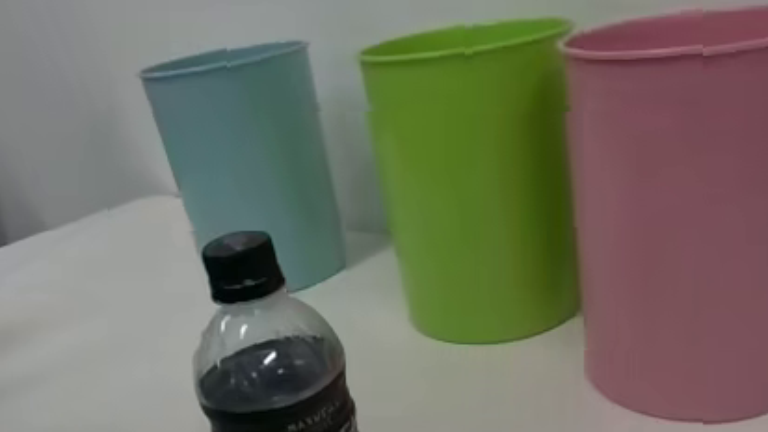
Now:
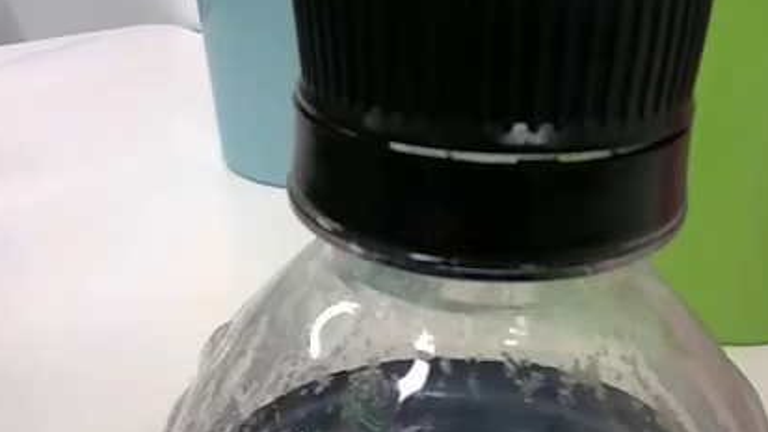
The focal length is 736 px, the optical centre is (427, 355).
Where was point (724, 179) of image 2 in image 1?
[469, 254]
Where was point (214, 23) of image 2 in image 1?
[191, 207]
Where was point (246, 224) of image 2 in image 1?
hidden
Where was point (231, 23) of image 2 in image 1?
[201, 206]
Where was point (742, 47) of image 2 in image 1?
[455, 190]
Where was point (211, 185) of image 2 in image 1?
[202, 304]
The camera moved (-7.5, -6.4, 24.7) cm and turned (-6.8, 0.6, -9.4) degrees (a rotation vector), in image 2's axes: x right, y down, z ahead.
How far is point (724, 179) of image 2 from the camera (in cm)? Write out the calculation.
In image 1: (469, 254)
Lens distortion: small
Without the rotation = (469, 254) rotated by (6.8, -0.6, 9.4) degrees = (486, 171)
Disparity in x = 486 - 724 = -238 px
Pixels from centre = 486 - 427 = 59 px
Depth = (focal length * move right - pixels from centre * move ahead) / disparity = (736 * (-7.5) - 59 * 24.7) / (-238) = (-5520 - 1457.3) / (-238) = -6977.3 / (-238) = 29.3 cm
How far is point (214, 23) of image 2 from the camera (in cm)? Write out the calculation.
In image 1: (191, 207)
Lens distortion: small
Without the rotation = (191, 207) rotated by (6.8, -0.6, 9.4) degrees = (210, 74)
Disparity in y = 74 - 23 = 51 px
Pixels from centre = 74 - 355 = -281 px
Depth = (focal length * move down - pixels from centre * move ahead) / disparity = (736 * (-6.4) - (-281) * 24.7) / 51 = (-4710.4 - (-6940.7)) / 51 = 2230.3 / 51 = 43.7 cm
